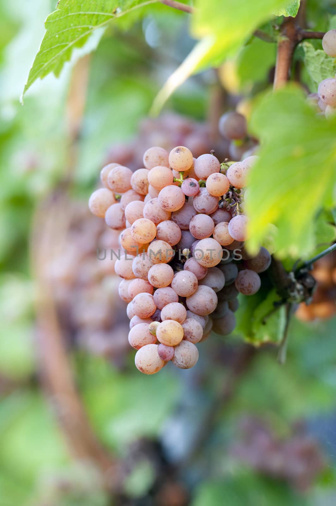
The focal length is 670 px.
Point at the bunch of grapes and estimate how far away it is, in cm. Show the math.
Position in the image: (178, 249)
Edge pixels: (176, 148), (184, 368)
Span in the image = √((184 − 176)² + (368 − 148)²) = 220 px
True span ≈ 12.1 cm
Distance from the camera = focal length × true span / span in the image = 670 × 12.1 / 220 = 36.9 cm
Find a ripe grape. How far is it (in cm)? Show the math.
Position in the image: (149, 360)
Edge pixels: (144, 345), (153, 374)
Span in the image = √((153 − 144)² + (374 − 345)²) = 30 px
True span ≈ 1.5 cm
Distance from the camera = focal length × true span / span in the image = 670 × 1.5 / 30 = 33.5 cm
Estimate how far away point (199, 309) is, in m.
0.356
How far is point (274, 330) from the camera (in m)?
0.441
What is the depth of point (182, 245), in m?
0.373
